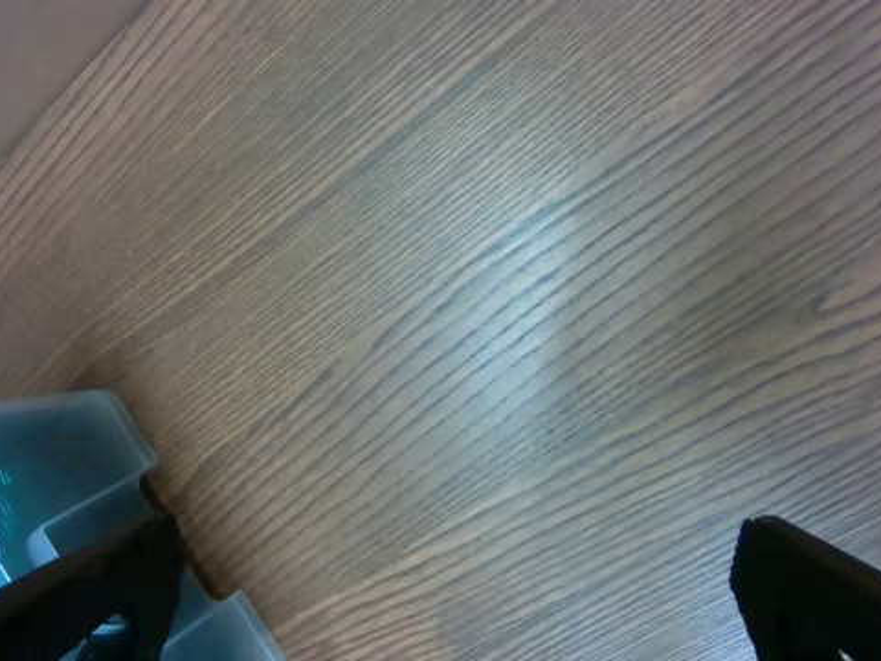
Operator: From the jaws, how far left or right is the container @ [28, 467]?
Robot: Close to 24.2 centimetres left.
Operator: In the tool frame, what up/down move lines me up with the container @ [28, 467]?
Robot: Shift 13.7 centimetres down.
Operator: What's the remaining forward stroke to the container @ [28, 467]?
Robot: 19.5 centimetres or so.
